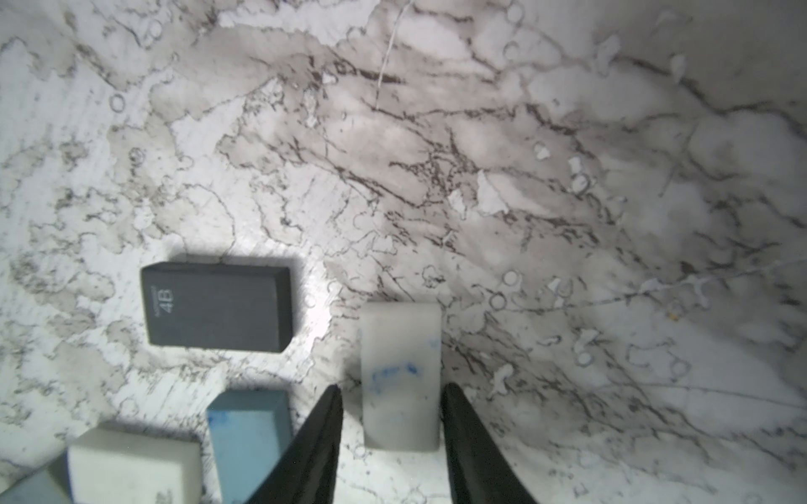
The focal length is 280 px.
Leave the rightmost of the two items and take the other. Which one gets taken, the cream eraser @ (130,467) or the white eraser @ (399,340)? The cream eraser
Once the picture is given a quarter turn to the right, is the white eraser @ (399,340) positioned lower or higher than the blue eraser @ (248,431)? Lower
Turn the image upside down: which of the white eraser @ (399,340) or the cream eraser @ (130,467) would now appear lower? The white eraser
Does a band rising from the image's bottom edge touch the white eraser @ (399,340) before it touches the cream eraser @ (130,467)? No
